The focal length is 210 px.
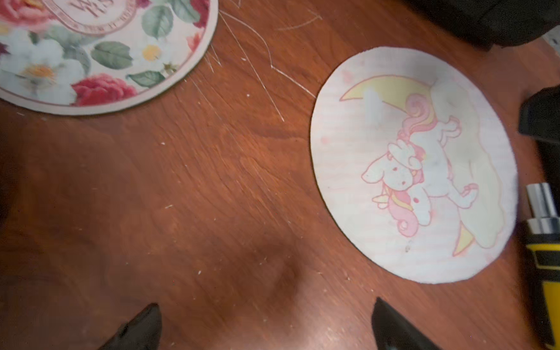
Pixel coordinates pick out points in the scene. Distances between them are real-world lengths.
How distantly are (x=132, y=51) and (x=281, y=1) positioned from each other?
12.9 centimetres

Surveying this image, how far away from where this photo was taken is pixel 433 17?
223 millimetres

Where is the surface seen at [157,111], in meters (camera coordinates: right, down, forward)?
(-0.087, -0.042, 0.150)

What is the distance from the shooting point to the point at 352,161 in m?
0.167

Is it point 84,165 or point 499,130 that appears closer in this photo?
point 84,165

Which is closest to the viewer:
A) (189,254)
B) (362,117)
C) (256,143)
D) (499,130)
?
(189,254)

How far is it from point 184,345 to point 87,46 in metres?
0.201

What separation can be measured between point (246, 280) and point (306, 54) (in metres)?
0.170

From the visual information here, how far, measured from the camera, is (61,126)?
135 millimetres

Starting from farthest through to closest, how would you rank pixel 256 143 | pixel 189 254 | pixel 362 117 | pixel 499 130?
pixel 499 130 > pixel 362 117 > pixel 256 143 > pixel 189 254

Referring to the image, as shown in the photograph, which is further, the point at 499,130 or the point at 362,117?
the point at 499,130

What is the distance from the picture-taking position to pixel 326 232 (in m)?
0.150

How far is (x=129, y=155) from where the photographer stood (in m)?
0.139

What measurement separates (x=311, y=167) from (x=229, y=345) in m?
0.119

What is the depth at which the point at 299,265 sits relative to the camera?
14.1 centimetres

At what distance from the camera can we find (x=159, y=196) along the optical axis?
136 mm

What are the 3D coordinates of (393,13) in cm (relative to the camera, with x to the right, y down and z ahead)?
(10.6, -14.1, 21.4)

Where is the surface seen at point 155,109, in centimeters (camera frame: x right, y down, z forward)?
(-8.9, -4.3, 15.0)

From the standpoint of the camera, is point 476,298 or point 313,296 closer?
point 313,296

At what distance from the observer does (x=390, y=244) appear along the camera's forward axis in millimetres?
156

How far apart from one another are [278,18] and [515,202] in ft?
0.793

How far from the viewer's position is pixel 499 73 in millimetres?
217

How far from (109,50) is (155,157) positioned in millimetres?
84
